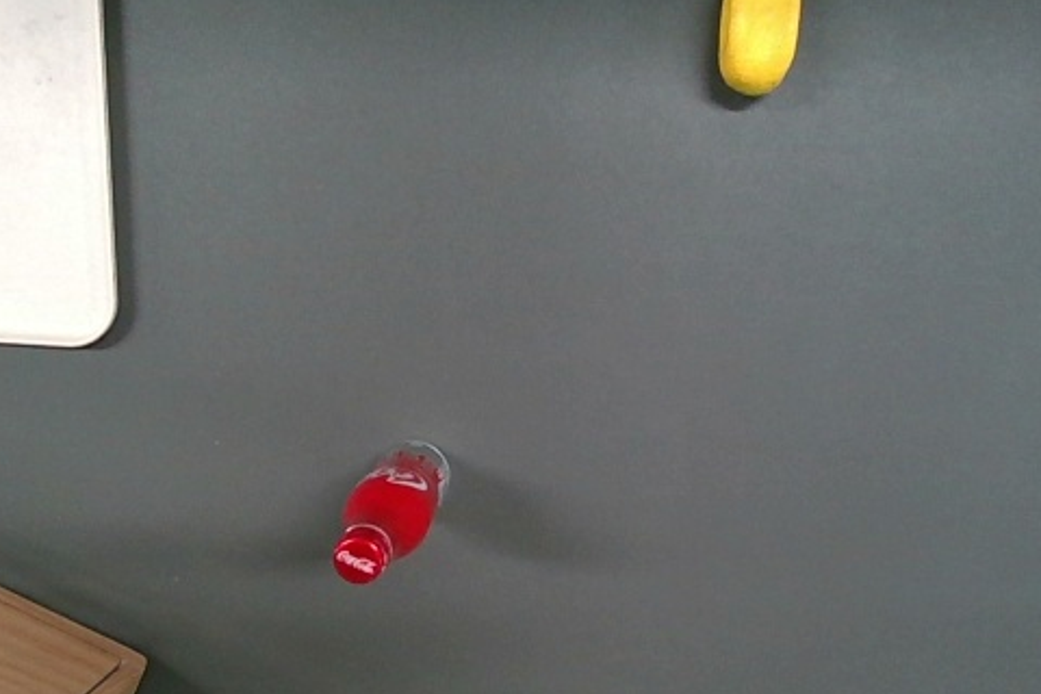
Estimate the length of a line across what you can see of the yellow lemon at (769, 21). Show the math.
Actual size ≈ 4.9 cm
Endpoints: (721, 17), (801, 24)
Size in the image = √((801 − 721)² + (24 − 17)²) = 80 px
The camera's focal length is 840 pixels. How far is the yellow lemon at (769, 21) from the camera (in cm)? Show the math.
Distance from the camera = focal length × actual size / size in the image = 840 × 4.9 / 80 = 51.5 cm
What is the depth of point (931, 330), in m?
0.599
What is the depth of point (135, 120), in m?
0.567
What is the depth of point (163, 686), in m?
0.665
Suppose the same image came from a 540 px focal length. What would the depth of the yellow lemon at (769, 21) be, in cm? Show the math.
Distance from the camera = focal length × actual size / size in the image = 540 × 4.9 / 80 = 33.1 cm
